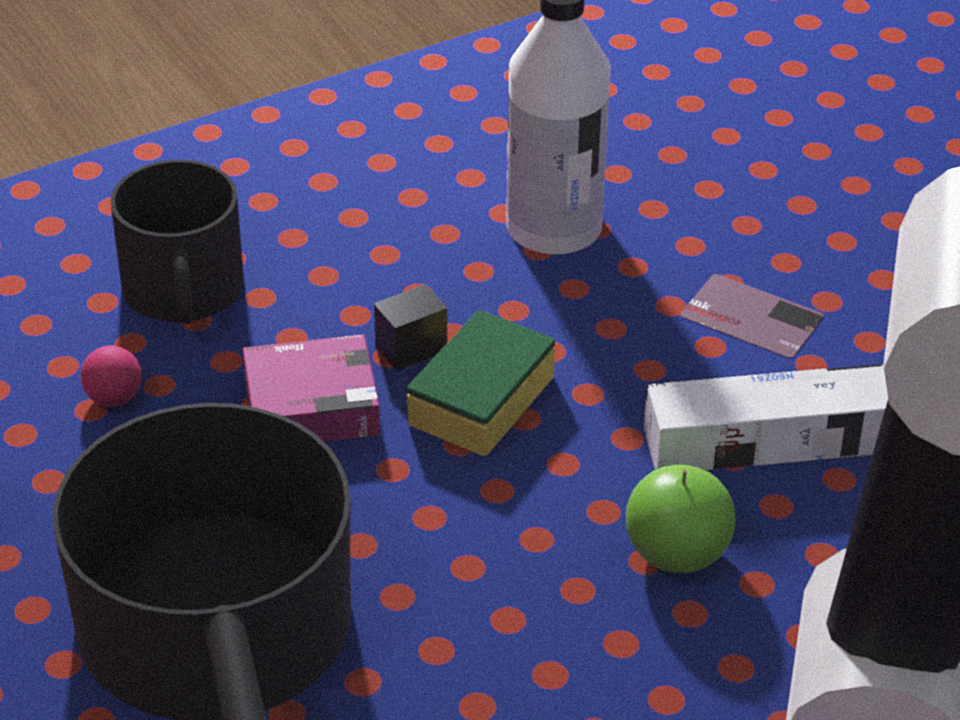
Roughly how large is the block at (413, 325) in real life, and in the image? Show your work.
True size ≈ 5.3 cm
Edge pixels: (375, 340), (447, 313)
Apparent size = √((447 − 375)² + (340 − 313)²) = 77 px
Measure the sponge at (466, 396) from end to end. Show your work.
True size ≈ 9.9 cm
Edge pixels: (434, 435), (526, 327)
Apparent size = √((526 − 434)² + (435 − 327)²) = 142 px
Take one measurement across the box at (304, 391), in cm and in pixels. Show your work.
True size ≈ 8.2 cm
Edge pixels: (248, 398), (374, 384)
Apparent size = √((374 − 248)² + (398 − 384)²) = 127 px
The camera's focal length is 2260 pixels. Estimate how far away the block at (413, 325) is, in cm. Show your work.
Distance = focal length × true size ÷ apparent size = 2260 × 5.3 ÷ 77 = 155.6 cm
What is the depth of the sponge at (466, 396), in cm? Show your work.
Distance = focal length × true size ÷ apparent size = 2260 × 9.9 ÷ 142 = 157.6 cm
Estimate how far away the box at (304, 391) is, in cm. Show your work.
Distance = focal length × true size ÷ apparent size = 2260 × 8.2 ÷ 127 = 145.9 cm
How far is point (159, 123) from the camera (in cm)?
333.2
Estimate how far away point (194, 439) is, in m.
1.375
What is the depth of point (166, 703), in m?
1.293
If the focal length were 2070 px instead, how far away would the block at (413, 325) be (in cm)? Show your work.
Distance = focal length × true size ÷ apparent size = 2070 × 5.3 ÷ 77 = 142.5 cm
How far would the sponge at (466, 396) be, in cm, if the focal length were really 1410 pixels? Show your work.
Distance = focal length × true size ÷ apparent size = 1410 × 9.9 ÷ 142 = 98.3 cm
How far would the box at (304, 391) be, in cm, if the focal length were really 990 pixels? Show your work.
Distance = focal length × true size ÷ apparent size = 990 × 8.2 ÷ 127 = 63.9 cm
